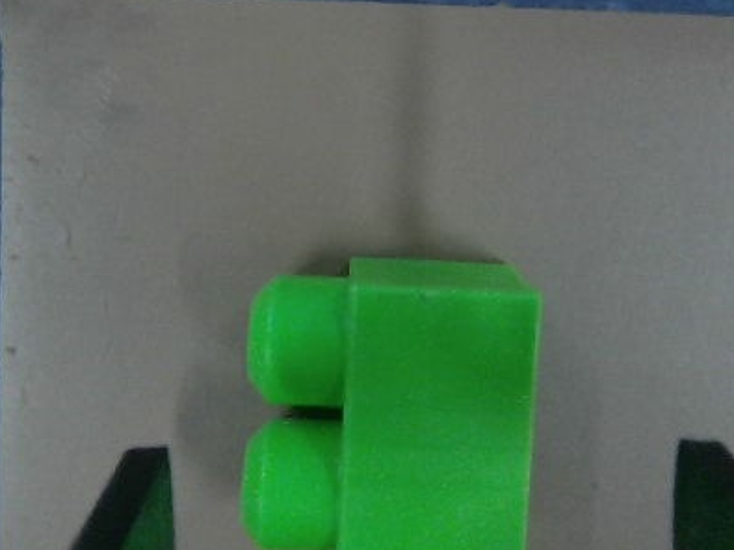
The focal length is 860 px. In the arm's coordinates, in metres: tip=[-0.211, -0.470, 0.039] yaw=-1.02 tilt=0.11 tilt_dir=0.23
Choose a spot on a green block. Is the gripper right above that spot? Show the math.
Green block: pixel (407, 485)
Going straight down, the gripper lands at: (414, 453)
Error right in the image ≈ -0.001 m
Error up in the image ≈ -0.006 m
Image right, in the arm's axes = (cos(yaw), sin(yaw)) = (cos(-1.02), sin(-1.02)) = (0.523, -0.852)
Image up, in the arm's axes = (-sin(yaw), cos(yaw)) = (0.852, 0.523)
Move = error right · image right + error up · image up = -0.001 · (0.523, -0.852) + (-0.006) · (0.852, 0.523) = (-0.006, -0.002) m
New position = tip + move = (-0.211, -0.470) + (-0.006, -0.002) = (-0.217, -0.472) m
Distance to move = √((-0.006)² + (-0.002)²) = 0.006 m
Lined up (within 0.02 m)? 0.006 < 0.02, so yes
